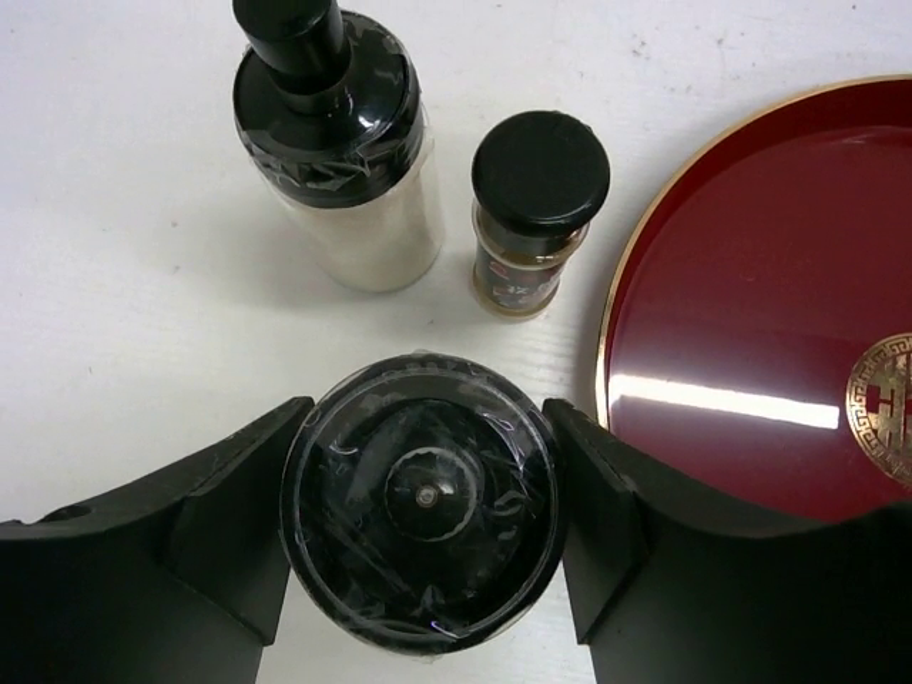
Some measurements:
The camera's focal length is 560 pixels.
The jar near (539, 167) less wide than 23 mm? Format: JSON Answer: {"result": false}
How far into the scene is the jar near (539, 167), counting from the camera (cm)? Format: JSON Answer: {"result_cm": 16.5}
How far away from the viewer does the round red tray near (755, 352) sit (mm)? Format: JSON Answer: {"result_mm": 252}
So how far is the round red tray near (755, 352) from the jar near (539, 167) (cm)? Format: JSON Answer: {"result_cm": 15.4}
